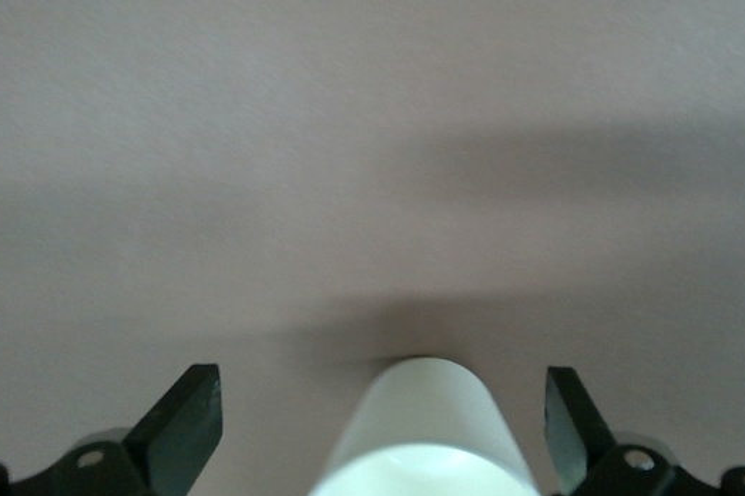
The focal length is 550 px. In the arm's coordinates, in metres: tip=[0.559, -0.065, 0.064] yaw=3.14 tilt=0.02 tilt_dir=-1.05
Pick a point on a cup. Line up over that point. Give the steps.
Cup: pixel (420, 446)
Going straight down, the gripper lands at: (395, 323)
Gap right in the picture ≈ 0.011 m
Gap up in the picture ≈ -0.009 m
Picture right, in the arm's axes = (cos(yaw), sin(yaw)) = (cos(3.14), sin(3.14)) = (-1.000, 0.002)
Picture up, in the arm's axes = (-sin(yaw), cos(yaw)) = (-0.002, -1.000)
Move = gap right × picture right + gap up × picture up = 0.011 × (-1.000, 0.002) + (-0.009) × (-0.002, -1.000) = (-0.011, 0.009) m
Goal = tip + move = (0.559, -0.065) + (-0.011, 0.009) = (0.548, -0.056) m
Distance to move = √((-0.011)² + 0.009²) = 0.014 m
Lined up before the move (within 0.02 m)? 0.014 < 0.02, so yes
